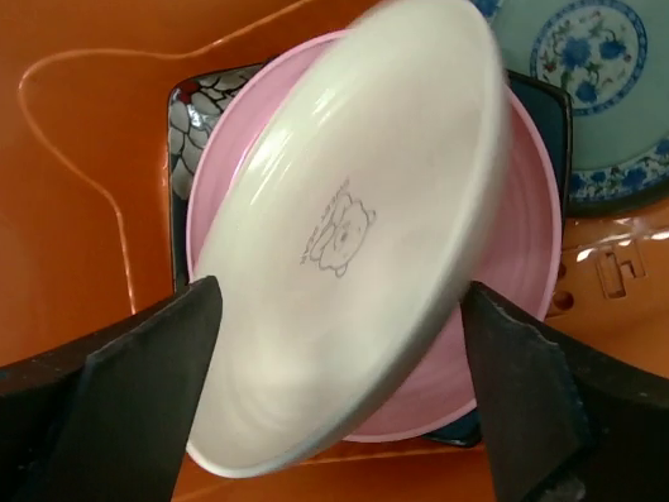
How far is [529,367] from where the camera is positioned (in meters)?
0.093

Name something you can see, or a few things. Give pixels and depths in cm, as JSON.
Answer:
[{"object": "flowered dark plate", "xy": [196, 116], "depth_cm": 29.9}, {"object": "blue-green plate", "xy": [613, 53], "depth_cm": 21.5}, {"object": "pink plate", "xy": [526, 243], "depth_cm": 20.5}]

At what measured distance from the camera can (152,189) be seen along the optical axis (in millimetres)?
352

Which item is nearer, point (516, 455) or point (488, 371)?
point (516, 455)

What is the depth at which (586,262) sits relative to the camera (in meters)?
0.238

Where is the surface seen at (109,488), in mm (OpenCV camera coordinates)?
(-40, 42, 91)

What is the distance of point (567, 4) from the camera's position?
0.224 meters

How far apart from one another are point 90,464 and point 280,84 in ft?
0.691

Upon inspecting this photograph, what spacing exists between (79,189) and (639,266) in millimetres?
316

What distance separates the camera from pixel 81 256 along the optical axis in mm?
302

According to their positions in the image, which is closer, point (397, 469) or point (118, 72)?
point (397, 469)

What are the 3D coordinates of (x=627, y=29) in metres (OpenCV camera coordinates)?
(0.131, -0.099, 0.210)

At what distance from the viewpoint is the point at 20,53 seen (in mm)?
258

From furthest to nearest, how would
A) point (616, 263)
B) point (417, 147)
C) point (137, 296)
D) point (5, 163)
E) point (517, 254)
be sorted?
1. point (137, 296)
2. point (5, 163)
3. point (616, 263)
4. point (517, 254)
5. point (417, 147)

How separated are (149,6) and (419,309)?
226 millimetres

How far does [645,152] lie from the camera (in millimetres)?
211

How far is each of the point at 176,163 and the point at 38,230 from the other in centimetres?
8.4

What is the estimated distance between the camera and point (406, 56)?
18.3cm
